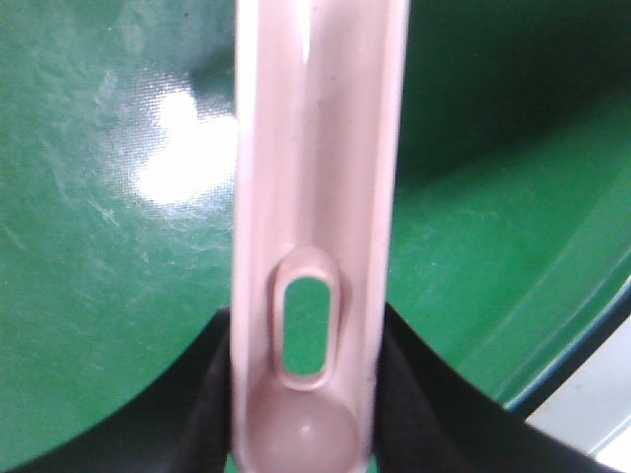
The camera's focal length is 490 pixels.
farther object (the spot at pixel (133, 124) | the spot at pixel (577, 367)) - the spot at pixel (577, 367)
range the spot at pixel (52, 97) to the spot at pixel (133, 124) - 28 mm
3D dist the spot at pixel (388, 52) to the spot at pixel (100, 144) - 118 mm
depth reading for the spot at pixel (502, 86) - 161 mm
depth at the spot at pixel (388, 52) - 101 mm
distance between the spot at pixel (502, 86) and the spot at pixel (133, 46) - 122 mm
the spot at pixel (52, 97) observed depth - 169 mm
